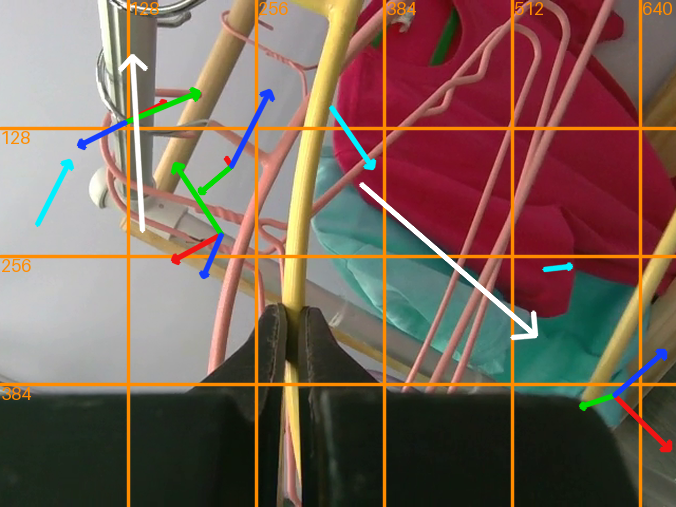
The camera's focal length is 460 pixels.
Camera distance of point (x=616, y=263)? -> About 45.8 cm.
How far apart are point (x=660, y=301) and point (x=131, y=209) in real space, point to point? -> About 50.8 cm.
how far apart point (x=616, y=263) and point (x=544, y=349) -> About 11.6 cm.
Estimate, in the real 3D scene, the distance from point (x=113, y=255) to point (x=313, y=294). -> About 50.2 cm.
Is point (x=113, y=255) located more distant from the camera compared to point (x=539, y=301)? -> Yes.
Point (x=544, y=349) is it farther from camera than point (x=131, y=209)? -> Yes.
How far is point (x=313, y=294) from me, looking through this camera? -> About 31.7 cm.
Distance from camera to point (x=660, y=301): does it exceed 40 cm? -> Yes.
